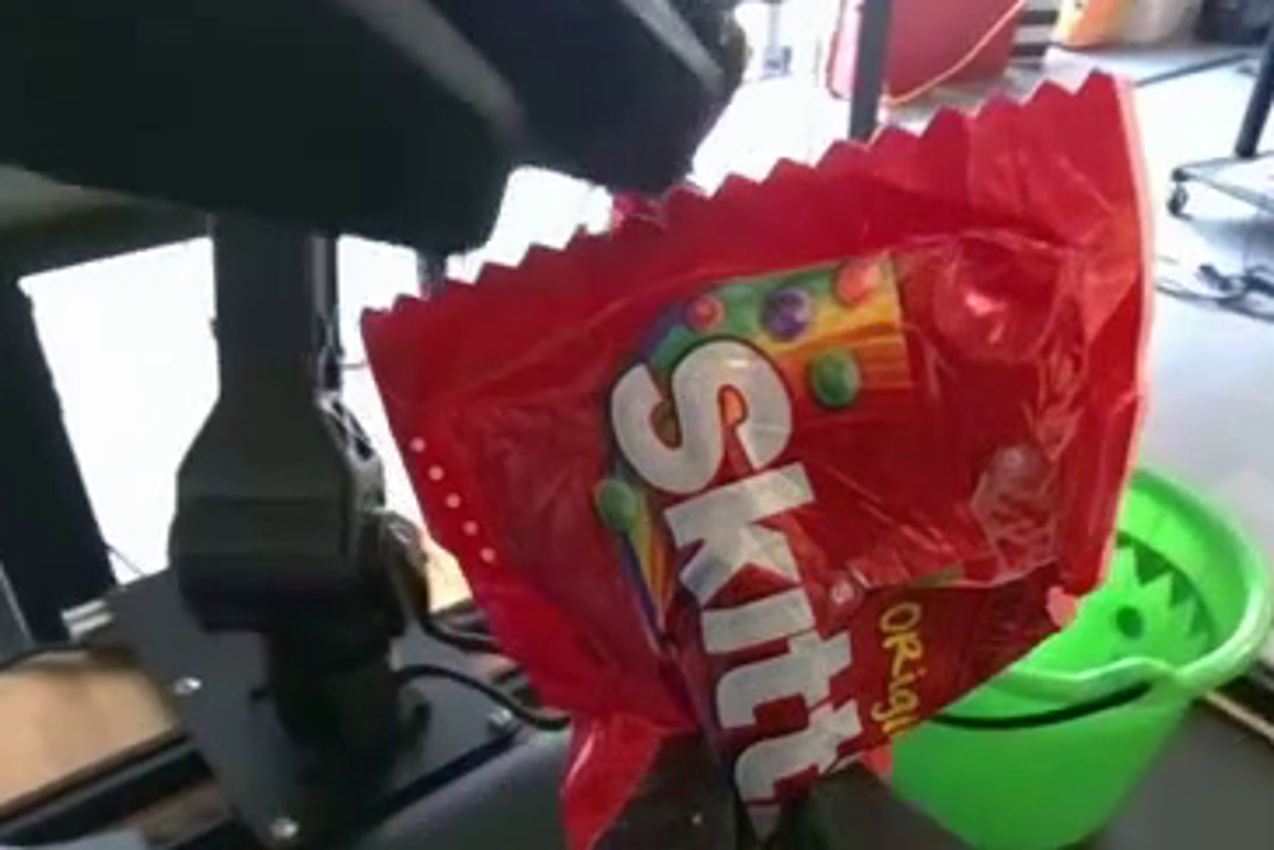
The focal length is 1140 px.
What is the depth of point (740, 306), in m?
0.091
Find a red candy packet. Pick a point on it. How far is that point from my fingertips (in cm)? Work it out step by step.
Where the fingertips would meet: pixel (774, 784), depth ≈ 10.9 cm
Red candy packet: pixel (768, 414), depth ≈ 9.1 cm
Forward = object depth - fingertip depth = 9.1 - 10.9 = -1.8 cm
Right of the fingertips ≈ -0.2 cm
Down from the fingertips ≈ -3.3 cm
Distance = √(forward² + right² + down²) = √((-1.8)² + (-0.2)² + (-3.3)²) = 3.8 cm
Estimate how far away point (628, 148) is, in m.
0.102
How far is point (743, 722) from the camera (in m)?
0.093
